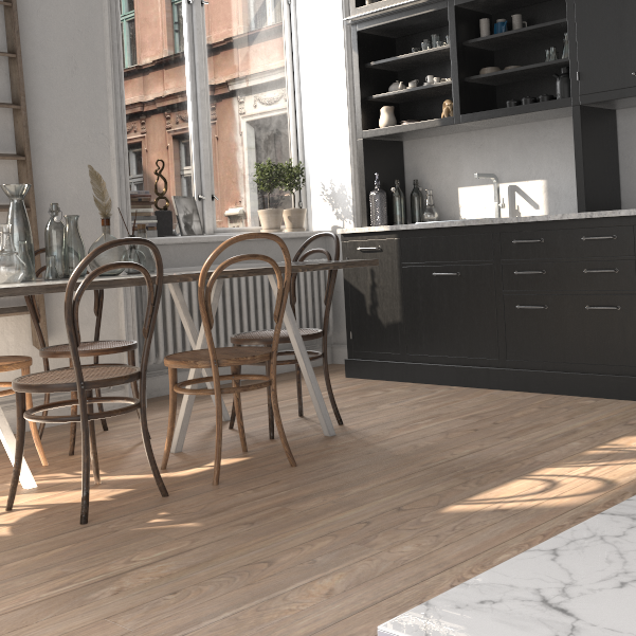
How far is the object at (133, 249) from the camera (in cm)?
397.0
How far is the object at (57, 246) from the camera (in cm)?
372.5
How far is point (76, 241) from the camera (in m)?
3.808
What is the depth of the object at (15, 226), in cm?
372.7
